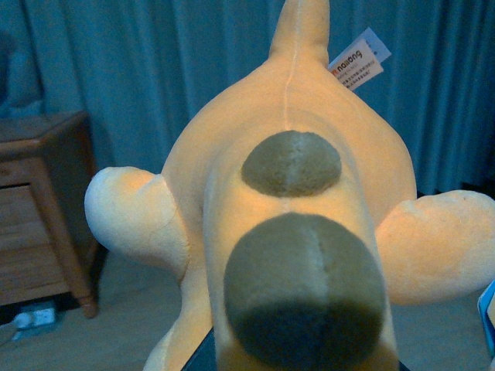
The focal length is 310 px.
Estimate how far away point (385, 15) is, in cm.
92.7
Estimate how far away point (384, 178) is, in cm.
11.3
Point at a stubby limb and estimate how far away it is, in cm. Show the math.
Location: (131, 209)
Endpoints: (125, 254), (159, 174)
Size in the image = √((159 − 125)² + (254 − 174)²) = 87 px
Physical size ≈ 3.7 cm
Depth = focal length × physical size ÷ size in the image = 310 × 3.7 ÷ 87 = 13.2 cm
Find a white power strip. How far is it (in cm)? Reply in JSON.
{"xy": [32, 316], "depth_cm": 82.1}
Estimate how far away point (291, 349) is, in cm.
5.2
